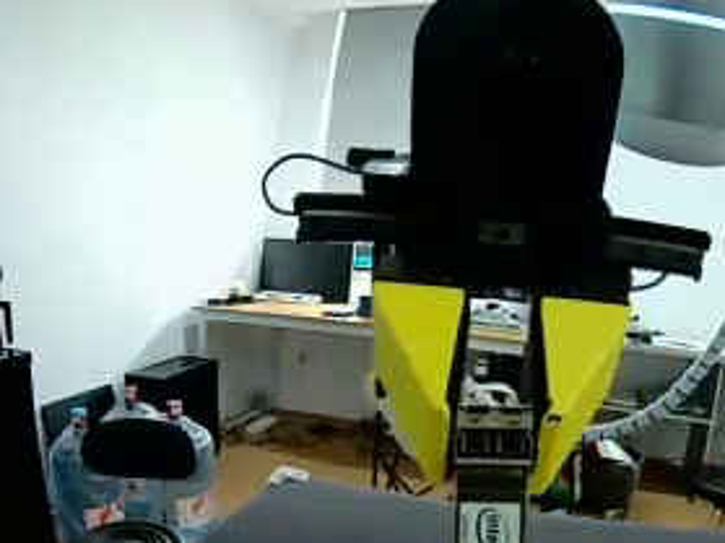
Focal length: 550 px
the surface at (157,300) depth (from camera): 259.5cm
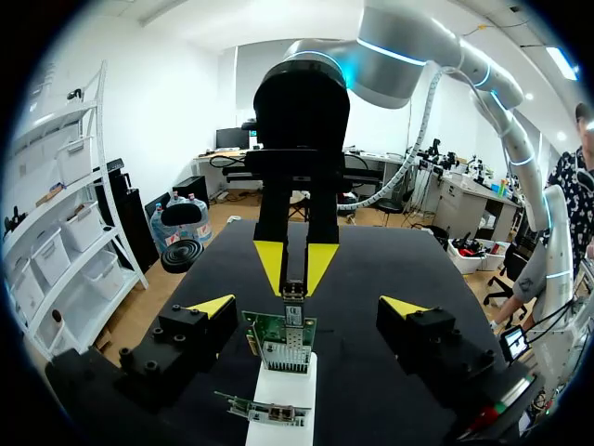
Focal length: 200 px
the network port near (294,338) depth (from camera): 15.8cm
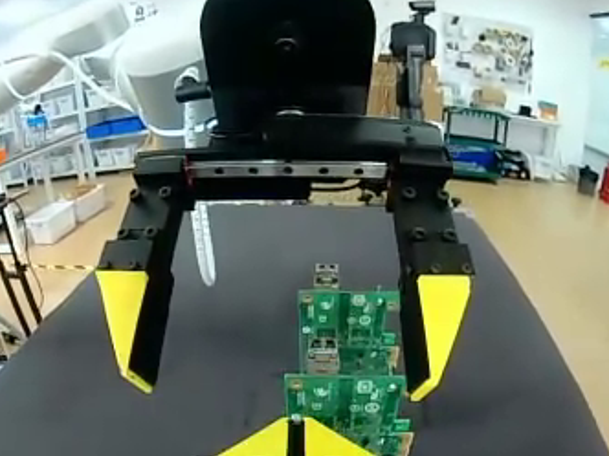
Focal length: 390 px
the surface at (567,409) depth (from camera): 28.3cm
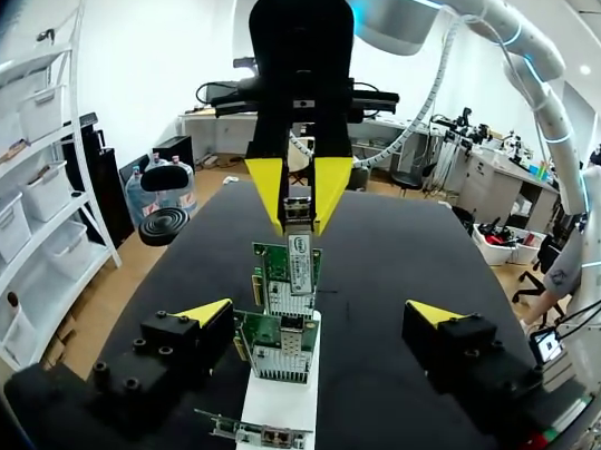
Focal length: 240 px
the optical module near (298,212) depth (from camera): 13.9cm
